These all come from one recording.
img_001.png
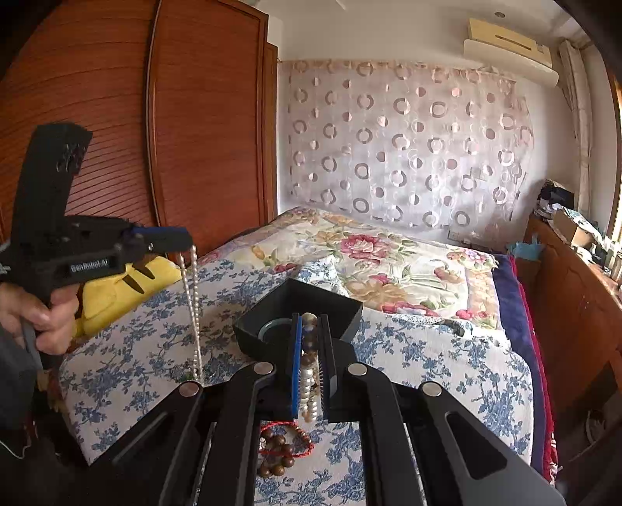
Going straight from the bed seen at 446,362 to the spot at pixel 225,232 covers 1.21 metres.
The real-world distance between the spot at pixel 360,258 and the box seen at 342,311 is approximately 0.82 metres.
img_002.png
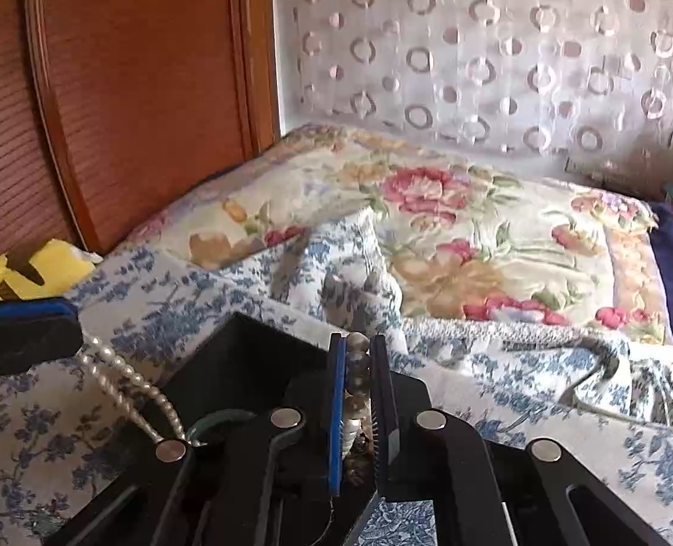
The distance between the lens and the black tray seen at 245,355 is 0.23 metres.
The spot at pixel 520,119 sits 1.61 metres from the camera.
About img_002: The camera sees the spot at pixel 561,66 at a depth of 1.34 metres.
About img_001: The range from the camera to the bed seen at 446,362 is 0.28 metres.
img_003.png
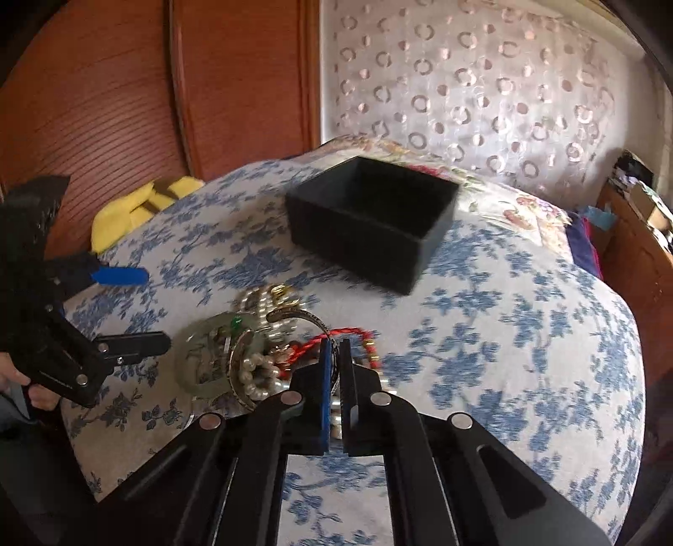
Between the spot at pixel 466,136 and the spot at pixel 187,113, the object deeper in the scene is the spot at pixel 466,136.
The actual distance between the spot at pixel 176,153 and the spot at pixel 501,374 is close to 1.04 metres.
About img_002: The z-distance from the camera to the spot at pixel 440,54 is 1.59 metres.
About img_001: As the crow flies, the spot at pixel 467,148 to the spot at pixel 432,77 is 0.66 metres.
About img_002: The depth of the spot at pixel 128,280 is 0.35 metres.
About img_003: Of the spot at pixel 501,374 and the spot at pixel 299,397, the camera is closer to the spot at pixel 299,397.
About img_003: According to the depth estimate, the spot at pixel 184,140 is 0.71 metres from the camera.
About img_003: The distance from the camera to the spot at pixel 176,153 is 0.72 metres.
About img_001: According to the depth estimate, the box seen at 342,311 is 0.34 metres from the camera.
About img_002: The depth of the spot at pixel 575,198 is 0.99 metres.
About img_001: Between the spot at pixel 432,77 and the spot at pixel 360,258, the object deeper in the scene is the spot at pixel 432,77.
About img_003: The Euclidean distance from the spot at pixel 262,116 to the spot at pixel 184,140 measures 0.40 metres.
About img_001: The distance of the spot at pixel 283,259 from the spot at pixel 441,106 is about 1.74 metres.
